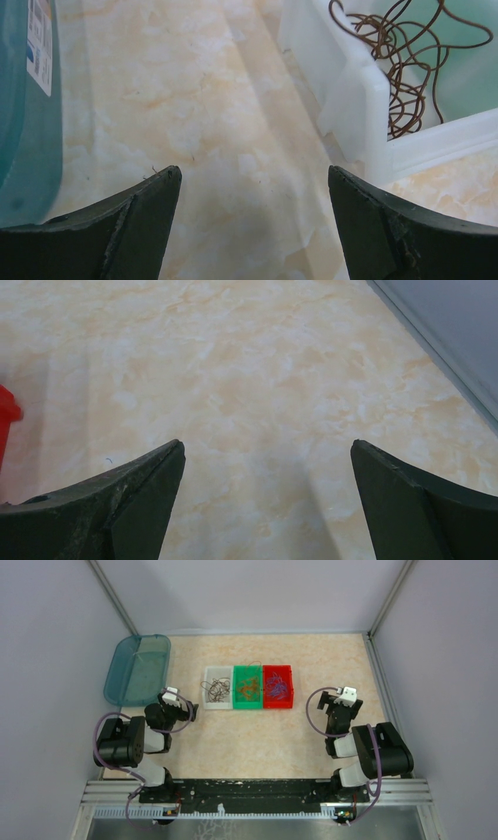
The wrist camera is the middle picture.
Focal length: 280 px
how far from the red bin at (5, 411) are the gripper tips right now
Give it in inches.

The red bin at (5, 411) is located 8.8 inches from the end effector's fingertips.

